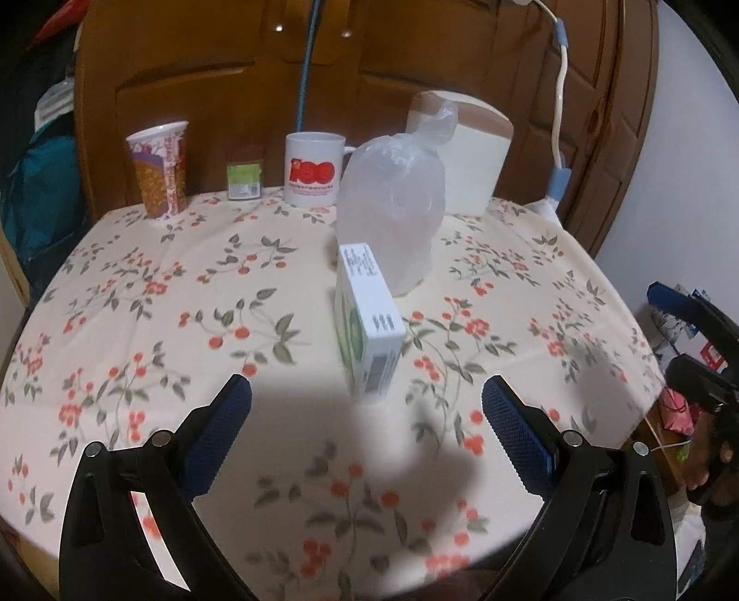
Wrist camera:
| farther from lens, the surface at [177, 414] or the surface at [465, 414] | the surface at [465, 414] |
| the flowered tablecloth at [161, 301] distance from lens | 207 millimetres |
